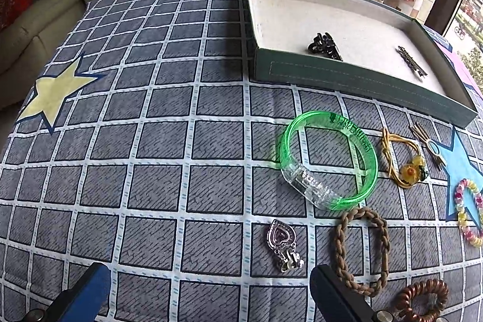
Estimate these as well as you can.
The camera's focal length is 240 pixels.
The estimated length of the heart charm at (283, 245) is 0.033 metres.
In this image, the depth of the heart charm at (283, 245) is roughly 0.141 metres.
